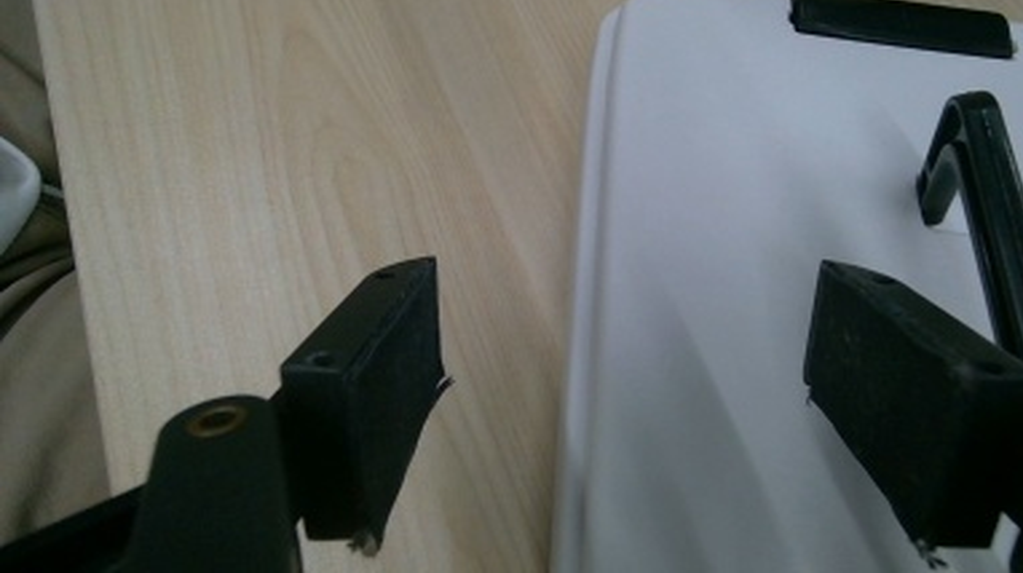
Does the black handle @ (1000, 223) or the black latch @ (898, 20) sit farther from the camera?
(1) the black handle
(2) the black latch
(2)
